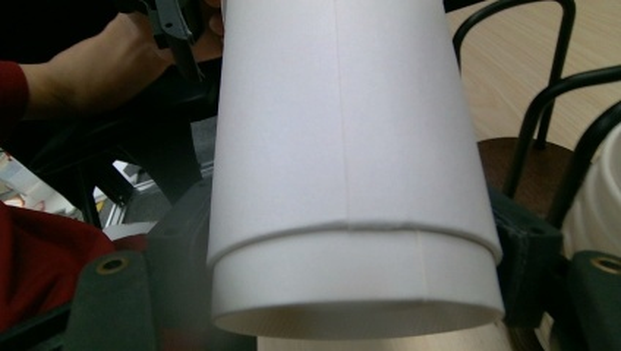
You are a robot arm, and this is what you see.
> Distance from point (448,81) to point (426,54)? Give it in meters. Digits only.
0.008
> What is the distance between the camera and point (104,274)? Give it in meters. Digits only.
0.060
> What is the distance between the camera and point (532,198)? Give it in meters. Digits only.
0.222
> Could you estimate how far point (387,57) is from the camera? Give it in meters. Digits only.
0.065
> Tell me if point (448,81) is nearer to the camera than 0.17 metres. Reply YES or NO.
YES
